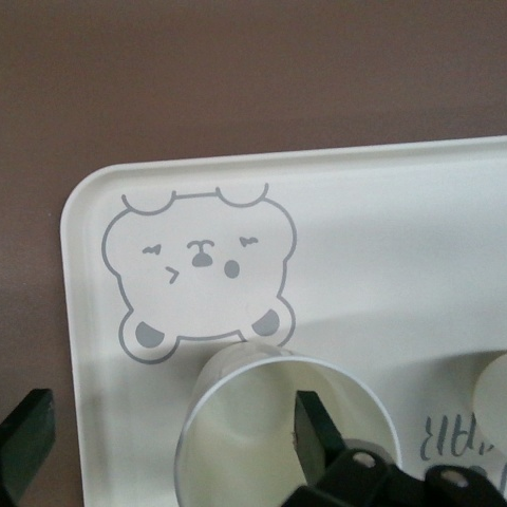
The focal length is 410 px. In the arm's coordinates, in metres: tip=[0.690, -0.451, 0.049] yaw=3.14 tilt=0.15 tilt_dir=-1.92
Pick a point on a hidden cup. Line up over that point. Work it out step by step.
Hidden cup: pixel (281, 433)
Spot straight below the gripper: (175, 381)
Gap right in the picture ≈ 0.055 m
Gap up in the picture ≈ -0.029 m
Picture right, in the arm's axes = (cos(yaw), sin(yaw)) = (cos(3.14), sin(3.14)) = (-1.000, 0.002)
Picture up, in the arm's axes = (-sin(yaw), cos(yaw)) = (-0.002, -1.000)
Move = gap right * picture right + gap up * picture up = 0.055 * (-1.000, 0.002) + (-0.029) * (-0.002, -1.000) = (-0.055, 0.029) m
Goal = tip + move = (0.690, -0.451) + (-0.055, 0.029) = (0.635, -0.422) m
Distance to move = sqrt((-0.055)^2 + 0.029^2) = 0.062 m
Lined up before moving (within 0.02 m)? 0.062 >= 0.02, so no
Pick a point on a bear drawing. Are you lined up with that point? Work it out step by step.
Bear drawing: pixel (196, 269)
Spot straight below the gripper: (175, 381)
Gap right in the picture ≈ 0.012 m
Gap up in the picture ≈ 0.059 m
Picture right, in the arm's axes = (cos(yaw), sin(yaw)) = (cos(3.14), sin(3.14)) = (-1.000, 0.002)
Picture up, in the arm's axes = (-sin(yaw), cos(yaw)) = (-0.002, -1.000)
Move = gap right * picture right + gap up * picture up = 0.012 * (-1.000, 0.002) + 0.059 * (-0.002, -1.000) = (-0.012, -0.059) m
Goal = tip + move = (0.690, -0.451) + (-0.012, -0.059) = (0.678, -0.510) m
Distance to move = sqrt((-0.012)^2 + (-0.059)^2) = 0.060 m
Lined up (within 0.02 m)? 0.060 >= 0.02, so no
